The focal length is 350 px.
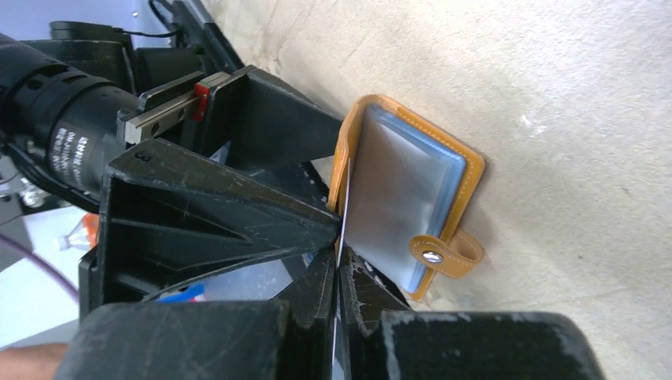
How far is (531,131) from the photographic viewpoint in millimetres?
138

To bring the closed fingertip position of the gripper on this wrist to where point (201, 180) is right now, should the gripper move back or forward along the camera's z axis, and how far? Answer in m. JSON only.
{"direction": "back", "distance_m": 0.031}

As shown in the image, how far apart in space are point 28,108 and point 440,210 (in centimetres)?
19.5

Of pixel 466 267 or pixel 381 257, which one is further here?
pixel 381 257

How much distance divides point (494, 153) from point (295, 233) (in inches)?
3.71

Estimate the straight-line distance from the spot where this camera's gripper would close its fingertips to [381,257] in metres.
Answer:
0.053

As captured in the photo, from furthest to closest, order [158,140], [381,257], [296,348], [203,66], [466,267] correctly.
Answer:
[203,66], [381,257], [466,267], [158,140], [296,348]

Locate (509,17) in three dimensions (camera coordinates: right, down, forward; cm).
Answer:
(6.6, -7.0, 13.4)

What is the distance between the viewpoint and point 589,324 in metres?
0.140

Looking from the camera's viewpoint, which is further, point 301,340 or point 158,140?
point 158,140

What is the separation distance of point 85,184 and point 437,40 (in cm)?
18.2

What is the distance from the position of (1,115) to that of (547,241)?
24.8 cm

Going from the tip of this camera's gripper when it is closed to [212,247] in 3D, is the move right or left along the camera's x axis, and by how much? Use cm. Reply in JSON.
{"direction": "left", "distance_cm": 5.0}

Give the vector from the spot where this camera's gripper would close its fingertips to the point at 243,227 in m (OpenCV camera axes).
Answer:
(-0.036, -0.014, -0.017)

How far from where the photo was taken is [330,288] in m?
0.093

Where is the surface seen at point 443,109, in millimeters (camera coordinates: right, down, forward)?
(49, -42, 167)

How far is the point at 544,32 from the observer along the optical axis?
12.6 cm

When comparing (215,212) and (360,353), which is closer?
(360,353)

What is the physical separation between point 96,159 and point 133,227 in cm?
5.2

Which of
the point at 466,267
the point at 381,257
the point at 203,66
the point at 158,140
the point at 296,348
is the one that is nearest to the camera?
the point at 296,348

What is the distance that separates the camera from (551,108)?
0.131 metres

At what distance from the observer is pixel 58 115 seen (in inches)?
6.12

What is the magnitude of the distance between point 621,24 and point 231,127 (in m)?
0.192

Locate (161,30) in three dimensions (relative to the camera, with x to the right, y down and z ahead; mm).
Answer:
(-233, -211, 437)

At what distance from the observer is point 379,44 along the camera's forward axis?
0.615ft

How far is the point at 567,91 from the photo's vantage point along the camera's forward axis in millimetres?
125

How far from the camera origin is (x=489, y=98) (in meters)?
0.148
